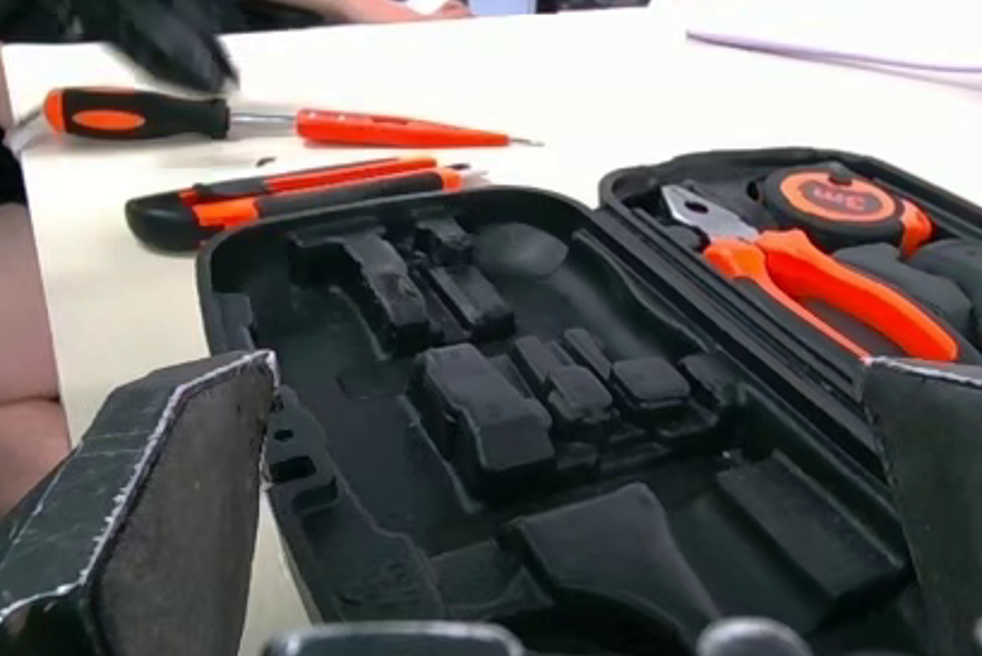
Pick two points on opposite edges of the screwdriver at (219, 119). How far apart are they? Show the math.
Actual size ≈ 21.6 cm
Endpoints: (44, 111), (499, 132)
Size in the image = √((499 − 44)² + (132 − 111)²) = 455 px
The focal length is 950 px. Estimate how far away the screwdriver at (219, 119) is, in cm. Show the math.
Depth = focal length × actual size ÷ size in the image = 950 × 21.6 ÷ 455 = 45.1 cm
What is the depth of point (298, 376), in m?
0.285
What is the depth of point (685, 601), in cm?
20.0
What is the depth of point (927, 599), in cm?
8.6
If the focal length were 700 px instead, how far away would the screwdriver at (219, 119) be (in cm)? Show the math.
Depth = focal length × actual size ÷ size in the image = 700 × 21.6 ÷ 455 = 33.2 cm
